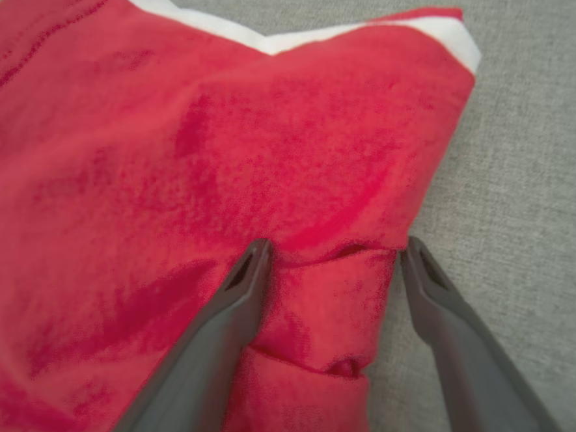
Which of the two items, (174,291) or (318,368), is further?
(174,291)

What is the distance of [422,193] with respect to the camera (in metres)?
0.096

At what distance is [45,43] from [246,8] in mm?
103

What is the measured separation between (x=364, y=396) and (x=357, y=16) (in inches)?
6.31

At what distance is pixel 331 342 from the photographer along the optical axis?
8.8 cm

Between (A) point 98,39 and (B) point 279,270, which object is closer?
(B) point 279,270

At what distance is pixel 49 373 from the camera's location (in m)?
0.107

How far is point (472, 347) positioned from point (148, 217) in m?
0.105

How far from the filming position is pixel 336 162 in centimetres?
10.4

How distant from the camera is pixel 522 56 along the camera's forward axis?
11.7 cm

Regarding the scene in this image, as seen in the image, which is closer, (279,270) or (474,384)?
(474,384)

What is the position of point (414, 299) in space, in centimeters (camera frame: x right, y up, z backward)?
(3.4, -2.3, -8.4)

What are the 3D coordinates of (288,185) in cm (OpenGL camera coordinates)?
(0.0, 1.1, -11.1)

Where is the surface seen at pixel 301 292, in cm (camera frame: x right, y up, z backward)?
(0.4, -2.3, -9.8)

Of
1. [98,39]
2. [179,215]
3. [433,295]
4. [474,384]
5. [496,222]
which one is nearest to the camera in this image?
[474,384]

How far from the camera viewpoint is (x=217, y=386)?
6.9cm

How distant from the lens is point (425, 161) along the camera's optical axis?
0.094 meters

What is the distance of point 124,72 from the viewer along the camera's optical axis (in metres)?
0.152

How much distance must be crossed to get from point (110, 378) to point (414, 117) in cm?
12.5

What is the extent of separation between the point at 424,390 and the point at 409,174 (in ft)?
0.212

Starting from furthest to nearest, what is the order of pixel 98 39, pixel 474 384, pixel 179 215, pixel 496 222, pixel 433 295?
1. pixel 98 39
2. pixel 179 215
3. pixel 496 222
4. pixel 433 295
5. pixel 474 384

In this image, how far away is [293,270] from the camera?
10.3cm

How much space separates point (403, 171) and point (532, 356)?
0.215 feet
